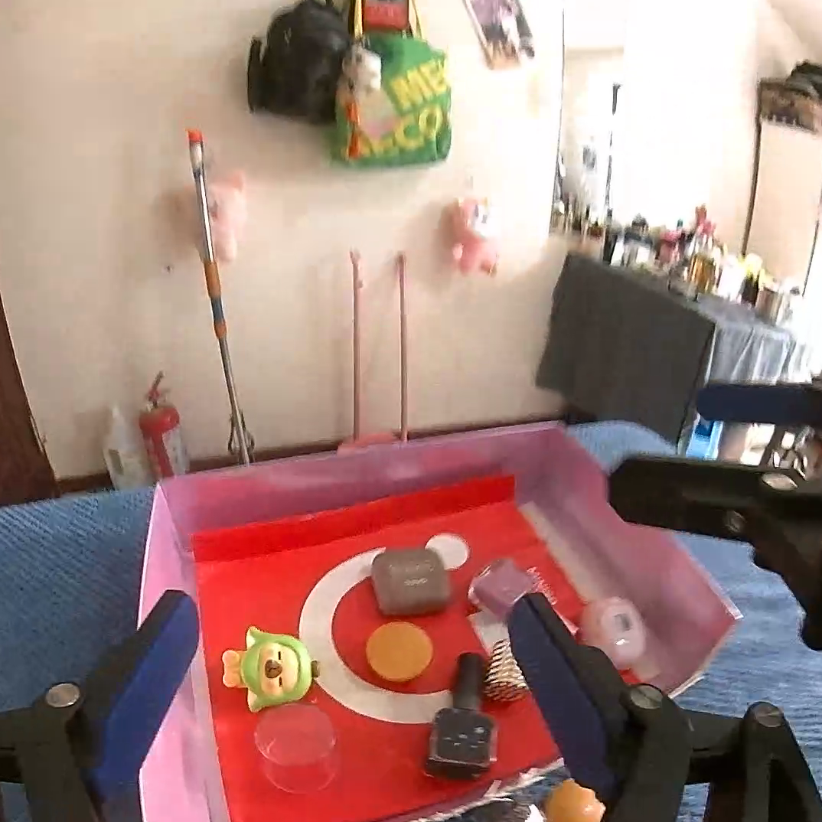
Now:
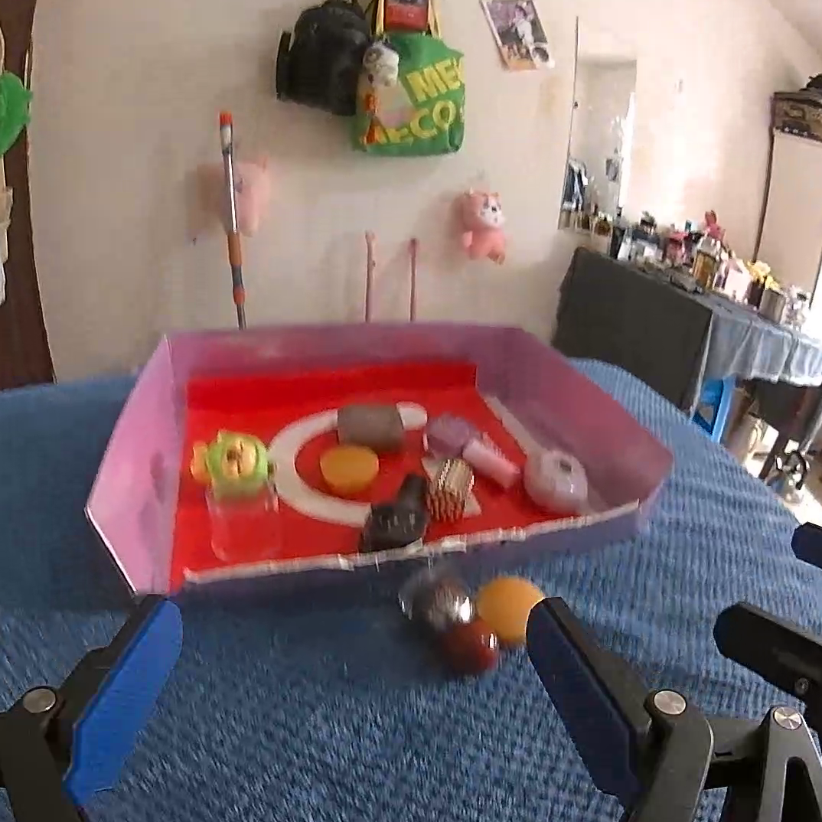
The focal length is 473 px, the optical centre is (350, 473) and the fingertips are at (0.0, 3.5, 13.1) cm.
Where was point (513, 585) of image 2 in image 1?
[580, 789]
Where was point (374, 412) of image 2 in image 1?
[412, 560]
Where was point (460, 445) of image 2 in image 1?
[513, 603]
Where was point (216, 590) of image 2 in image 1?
out of view
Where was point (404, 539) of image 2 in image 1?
[475, 764]
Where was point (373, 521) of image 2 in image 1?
[438, 740]
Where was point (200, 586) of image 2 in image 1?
out of view
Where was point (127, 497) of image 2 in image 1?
[166, 747]
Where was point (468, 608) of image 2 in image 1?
[538, 818]
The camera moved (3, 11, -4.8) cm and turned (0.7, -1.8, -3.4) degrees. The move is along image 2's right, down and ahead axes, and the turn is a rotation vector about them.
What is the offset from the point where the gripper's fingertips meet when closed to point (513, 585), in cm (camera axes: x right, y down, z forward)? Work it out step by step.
Match in image 1: (580, 789)
Lens distortion: too large to triangulate
Estimated depth ≈ 21.8 cm
Right of the camera ≈ 8.0 cm
Down from the camera ≈ 5.5 cm
Offset = (right, down, depth) - fingertips = (8.0, 5.5, 21.8) - (0.0, 3.5, 13.1) = (8.0, 2.0, 8.7) cm
Would closing now pinch that exact spot? no
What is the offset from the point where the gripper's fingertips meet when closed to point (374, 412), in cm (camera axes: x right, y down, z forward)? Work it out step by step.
Match in image 1: (412, 560)
Lens distortion: small
With the camera's turn undone = (412, 560) rotated by (-0.7, 1.8, 3.4) degrees = (422, 570)
Parallax in y = 570 - 412 = 158 px
Pixels from centre = 570 - 473 = 97 px
Depth = (focal length · move down - pixels from centre · move ahead) / parallax = (473 · 11 - 97 · (-4.8)) / 158 = (5203 - (-465.6)) / 158 = 5668.6 / 158 = 35.9 cm
Right of the camera = (x - centre x) · depth / focal length = (374 - 350) · 35.9 / 473 = 1.8 cm
Down from the camera = (y - centre y) · depth / focal length = (412 - 473) · 35.9 / 473 = -4.6 cm
Offset = (right, down, depth) - fingertips = (1.8, -4.6, 35.9) - (0.0, 3.5, 13.1) = (1.8, -8.1, 22.8) cm
Would closing now pinch that exact spot? no
